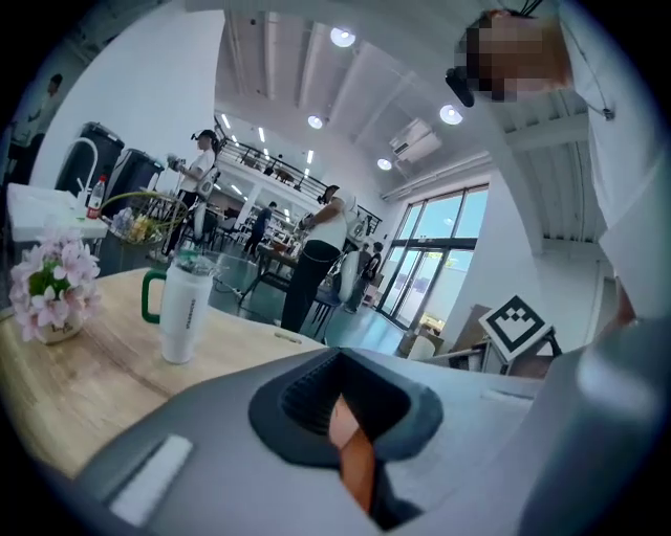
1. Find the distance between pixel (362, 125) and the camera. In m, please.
approximately 4.44m
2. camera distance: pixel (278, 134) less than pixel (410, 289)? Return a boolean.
false
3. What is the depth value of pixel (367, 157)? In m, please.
approximately 5.74m
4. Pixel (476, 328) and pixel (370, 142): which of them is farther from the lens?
pixel (370, 142)
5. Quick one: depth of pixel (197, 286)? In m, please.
approximately 0.22m
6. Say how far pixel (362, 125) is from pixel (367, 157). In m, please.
approximately 1.43m
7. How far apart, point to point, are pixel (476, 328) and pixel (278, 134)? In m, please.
approximately 8.34m
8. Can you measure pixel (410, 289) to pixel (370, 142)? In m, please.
approximately 5.54m
